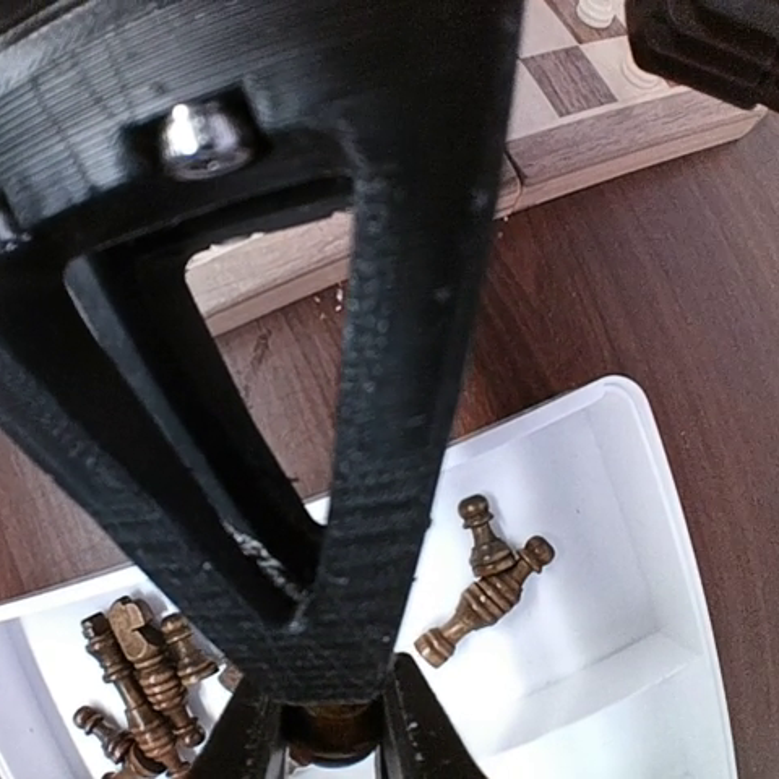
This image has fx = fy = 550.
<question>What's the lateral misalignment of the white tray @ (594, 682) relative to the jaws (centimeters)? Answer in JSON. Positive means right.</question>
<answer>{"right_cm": 9.7}</answer>
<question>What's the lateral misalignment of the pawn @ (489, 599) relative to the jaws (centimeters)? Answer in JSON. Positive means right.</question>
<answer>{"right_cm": 5.4}</answer>
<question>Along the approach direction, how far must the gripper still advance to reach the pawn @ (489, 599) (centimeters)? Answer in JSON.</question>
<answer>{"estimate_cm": 6.4}</answer>
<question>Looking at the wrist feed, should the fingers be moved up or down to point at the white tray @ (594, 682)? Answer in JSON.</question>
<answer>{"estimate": "down"}</answer>
